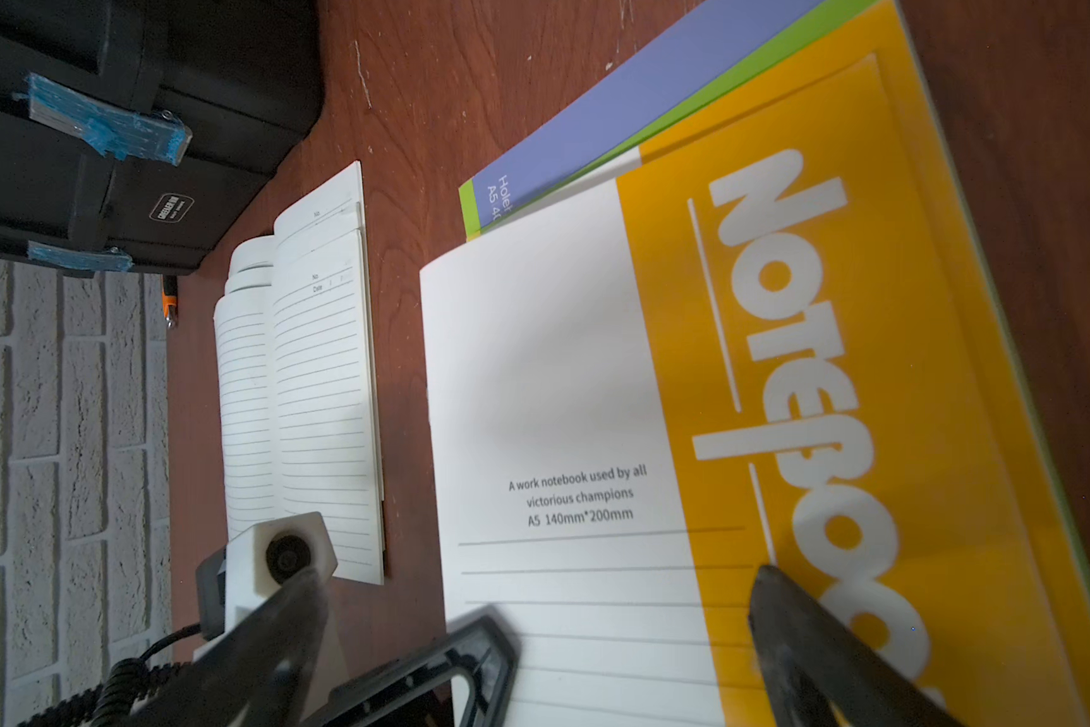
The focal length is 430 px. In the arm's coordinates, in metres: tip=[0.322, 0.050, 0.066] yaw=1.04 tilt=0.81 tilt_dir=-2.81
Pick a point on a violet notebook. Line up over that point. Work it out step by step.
Violet notebook: pixel (644, 103)
Where the gripper would land: (630, 538)
Offset right in the picture ≈ -0.001 m
Offset up in the picture ≈ 0.128 m
Picture right, in the arm's axes = (cos(yaw), sin(yaw)) = (cos(1.04), sin(1.04)) = (0.506, 0.862)
Picture up, in the arm's axes = (-sin(yaw), cos(yaw)) = (-0.862, 0.506)
Move = offset right · picture right + offset up · picture up = -0.001 · (0.506, 0.862) + 0.128 · (-0.862, 0.506) = (-0.111, 0.064) m
Goal = tip + move = (0.322, 0.050) + (-0.111, 0.064) = (0.211, 0.114) m
Length of the move = √((-0.111)² + 0.064²) = 0.128 m
Lined up to begin with (within 0.02 m)? 0.128 ≥ 0.02, so no
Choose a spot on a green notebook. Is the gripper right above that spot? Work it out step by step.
Green notebook: pixel (774, 49)
Where the gripper would land: (630, 538)
Offset right in the picture ≈ 0.038 m
Offset up in the picture ≈ 0.128 m
Picture right, in the arm's axes = (cos(yaw), sin(yaw)) = (cos(1.04), sin(1.04)) = (0.506, 0.862)
Picture up, in the arm's axes = (-sin(yaw), cos(yaw)) = (-0.862, 0.506)
Move = offset right · picture right + offset up · picture up = 0.038 · (0.506, 0.862) + 0.128 · (-0.862, 0.506) = (-0.091, 0.098) m
Goal = tip + move = (0.322, 0.050) + (-0.091, 0.098) = (0.231, 0.148) m
Length of the move = √((-0.091)² + 0.098²) = 0.134 m
Lined up (within 0.02 m)? 0.134 ≥ 0.02, so no
